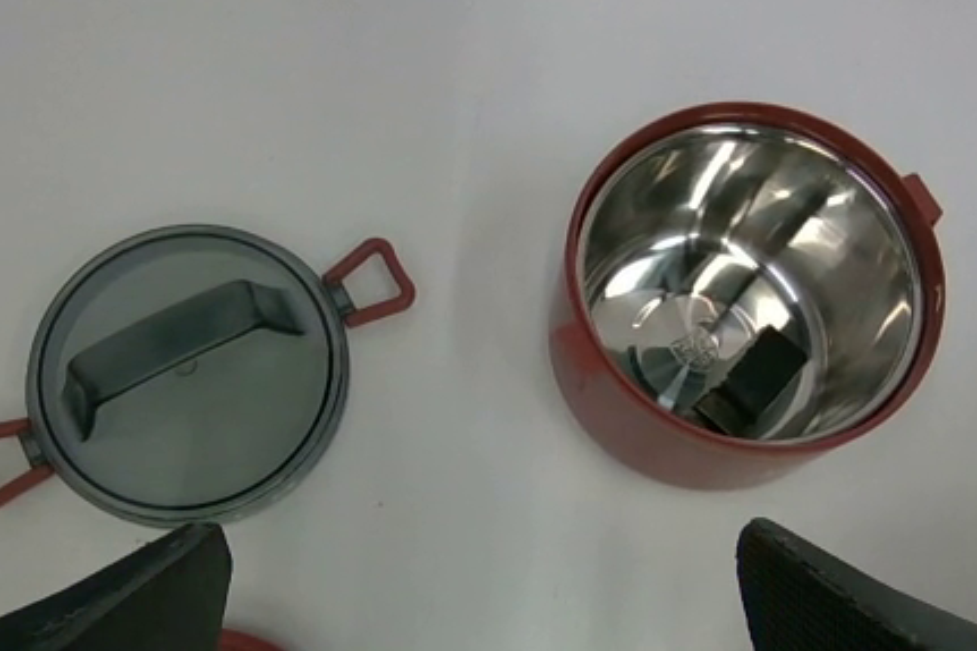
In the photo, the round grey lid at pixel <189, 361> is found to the left of the gripper.
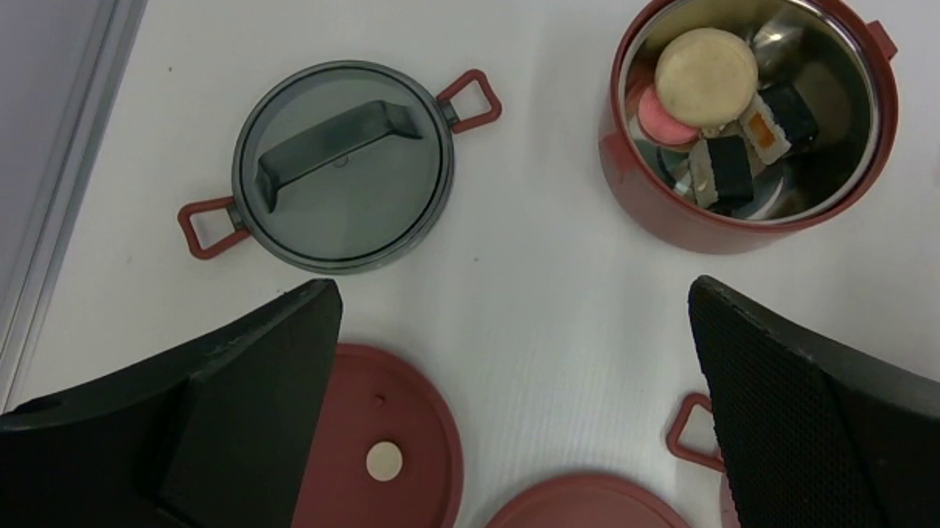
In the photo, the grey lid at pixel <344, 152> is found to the left of the gripper.
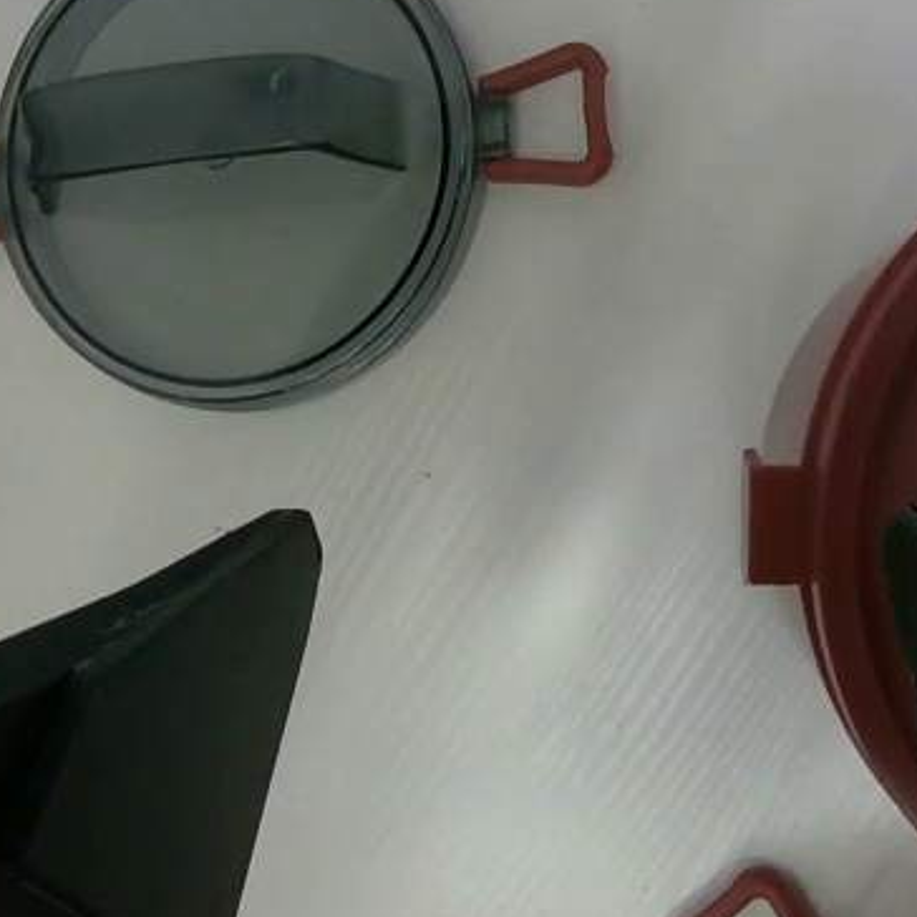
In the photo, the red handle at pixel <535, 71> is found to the left of the gripper.
